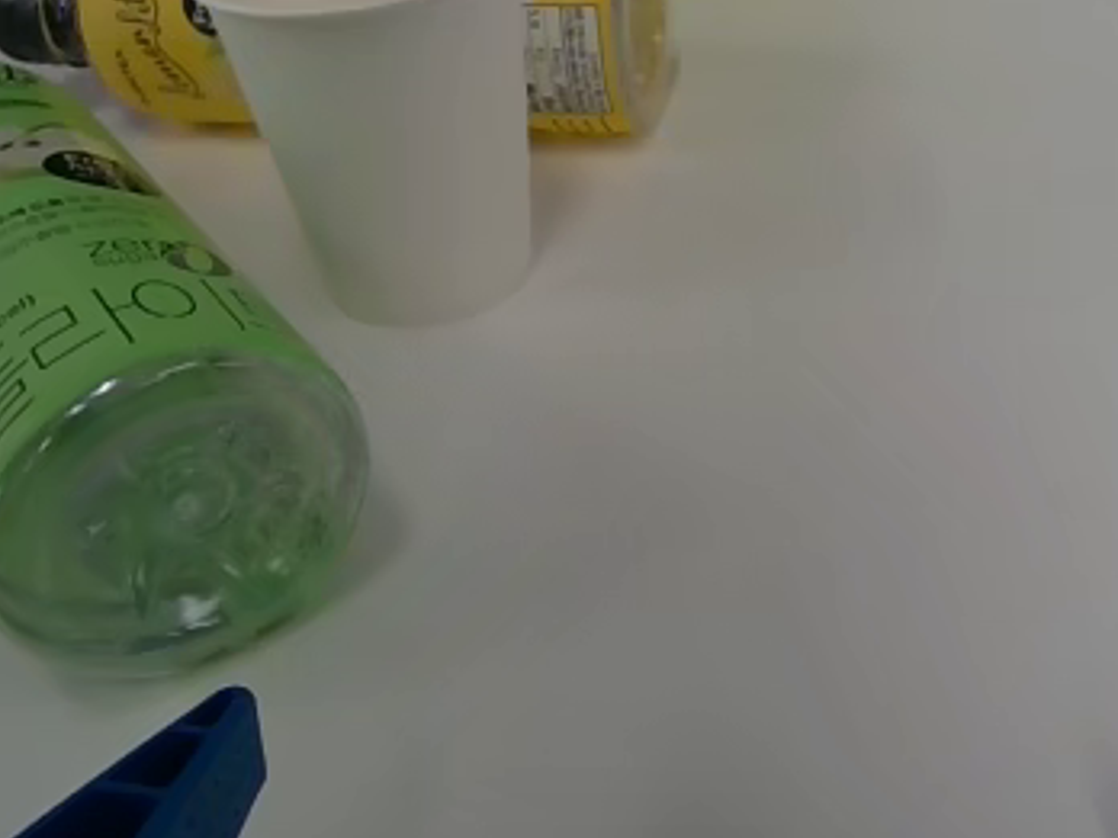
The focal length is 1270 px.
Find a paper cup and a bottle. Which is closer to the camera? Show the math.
Paper cup: pixel (387, 75), depth ≈ 25.1 cm
Bottle: pixel (130, 441), depth ≈ 18.8 cm
Depths: 18.8 < 25.1
Closer: bottle
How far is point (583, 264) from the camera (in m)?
0.316
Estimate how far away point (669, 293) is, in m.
0.305
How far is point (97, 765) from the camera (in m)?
0.202
